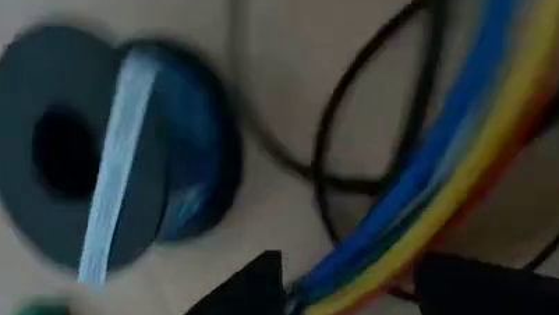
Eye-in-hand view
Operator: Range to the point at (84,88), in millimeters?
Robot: Around 116 millimeters.
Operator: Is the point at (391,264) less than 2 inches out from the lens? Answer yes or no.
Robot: No.
